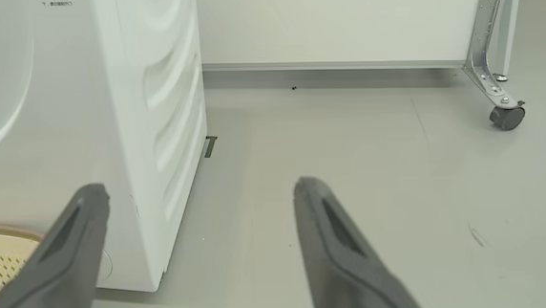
the spot at pixel [387, 208]–the spot at pixel [113, 102] distance (m): 0.534
the spot at pixel [290, 134]–the spot at pixel [496, 175] distance (m): 0.386
the spot at pixel [26, 129]–the spot at pixel [367, 58] distance (m): 0.843
distance from camera to the spot at pixel [387, 208] (m): 0.843
farther from lens, the spot at pixel [290, 134] or the spot at pixel [26, 129]: spot at pixel [290, 134]
farther object (the spot at pixel [496, 175] | the spot at pixel [113, 102]): spot at pixel [496, 175]
more remote of the spot at pixel [367, 58] and the spot at pixel [7, 30]: spot at pixel [367, 58]
